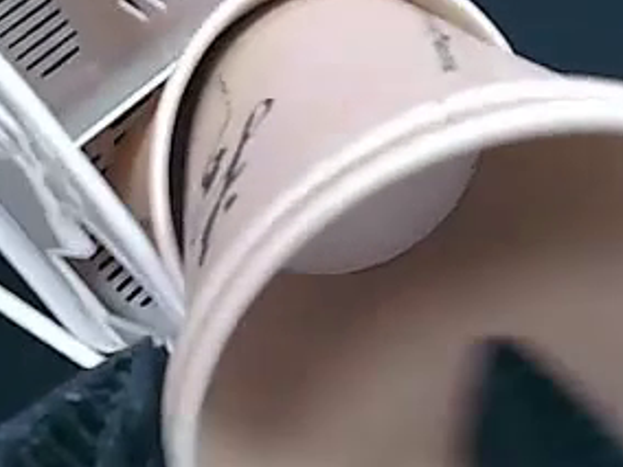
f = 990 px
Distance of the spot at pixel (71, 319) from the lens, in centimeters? It's roughly 29.8cm from the lens.
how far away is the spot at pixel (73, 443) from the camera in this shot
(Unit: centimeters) Looks like 10.9cm.
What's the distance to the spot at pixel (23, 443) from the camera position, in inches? Looks like 4.2in.
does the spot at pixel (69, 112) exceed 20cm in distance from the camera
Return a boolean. True
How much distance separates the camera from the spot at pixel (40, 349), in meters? Estimated at 0.298m.
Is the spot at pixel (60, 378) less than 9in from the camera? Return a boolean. False
